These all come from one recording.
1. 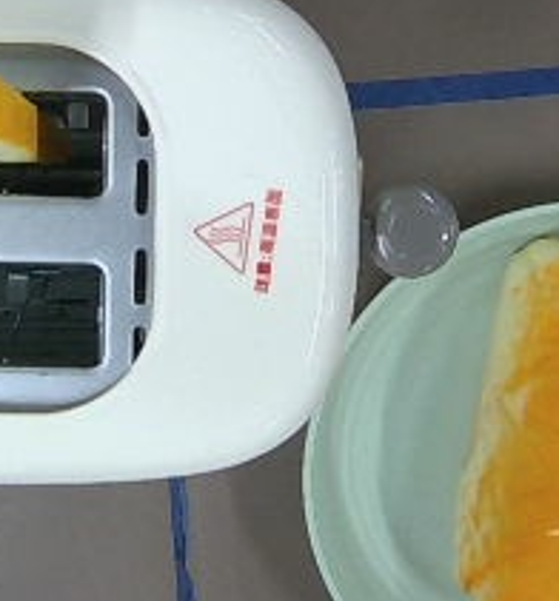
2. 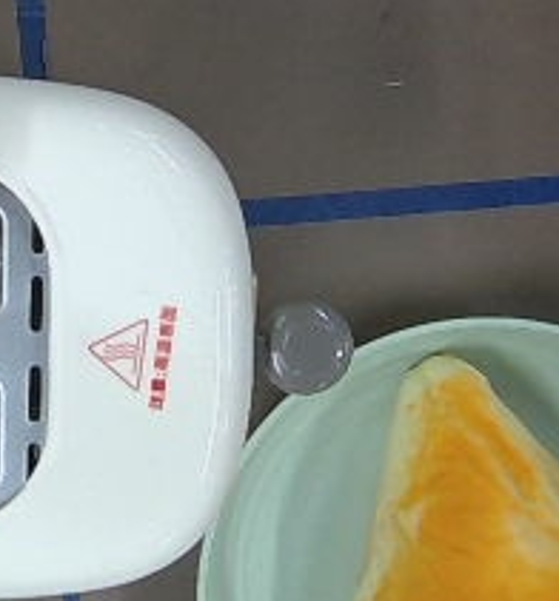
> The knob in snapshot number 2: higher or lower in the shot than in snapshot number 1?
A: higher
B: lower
B
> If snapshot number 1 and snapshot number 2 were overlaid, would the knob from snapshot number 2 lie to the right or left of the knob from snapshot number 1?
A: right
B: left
B
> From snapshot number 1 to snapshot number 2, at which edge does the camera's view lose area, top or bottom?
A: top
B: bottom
B
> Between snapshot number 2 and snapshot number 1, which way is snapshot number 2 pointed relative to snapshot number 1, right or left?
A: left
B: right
B
